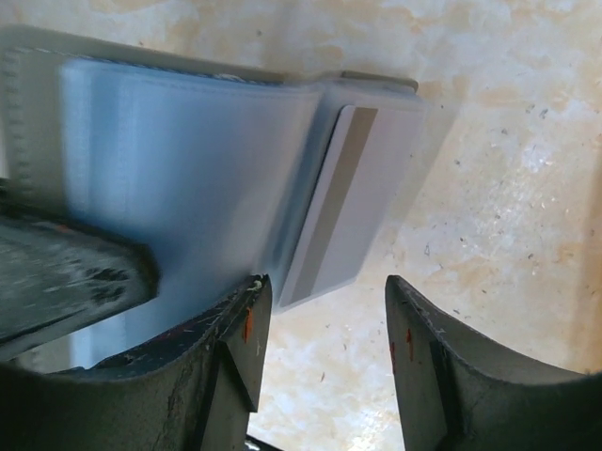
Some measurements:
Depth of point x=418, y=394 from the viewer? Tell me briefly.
The camera sees point x=418, y=394 at a depth of 0.094 metres.
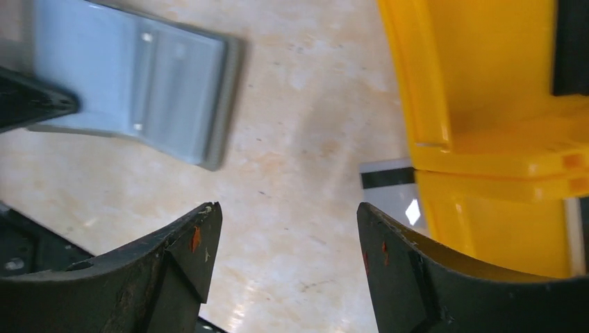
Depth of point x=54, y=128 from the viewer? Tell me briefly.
The camera sees point x=54, y=128 at a depth of 0.283 metres.
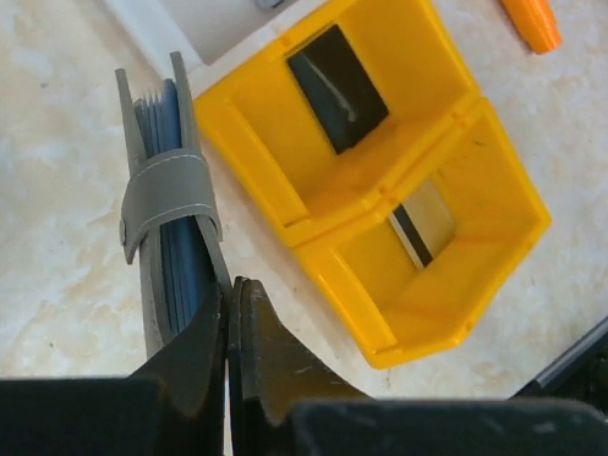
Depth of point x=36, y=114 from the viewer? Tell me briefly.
The camera sees point x=36, y=114 at a depth of 0.313 metres.
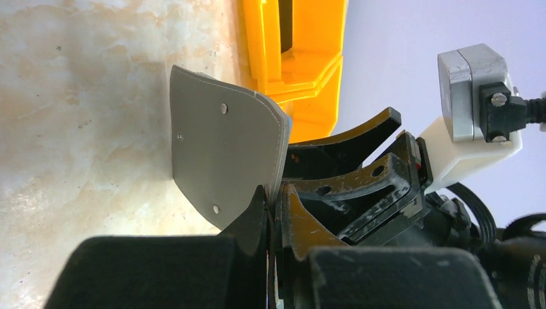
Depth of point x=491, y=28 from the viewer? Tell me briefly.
The camera sees point x=491, y=28 at a depth of 0.664 metres.
